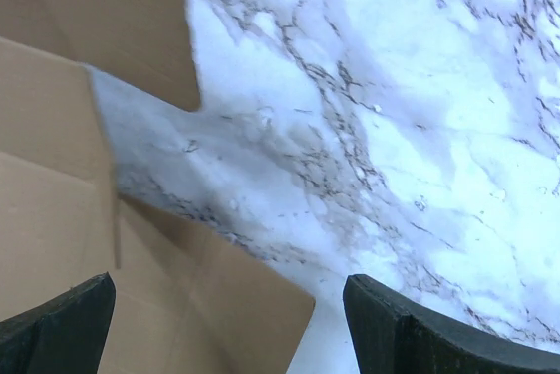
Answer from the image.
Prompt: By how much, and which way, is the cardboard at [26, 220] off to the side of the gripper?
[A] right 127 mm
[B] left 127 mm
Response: [B]

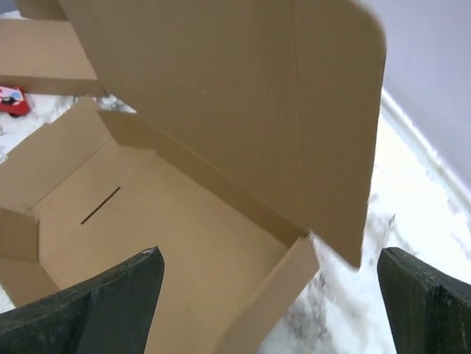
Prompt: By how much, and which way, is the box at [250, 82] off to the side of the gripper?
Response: left 11 mm

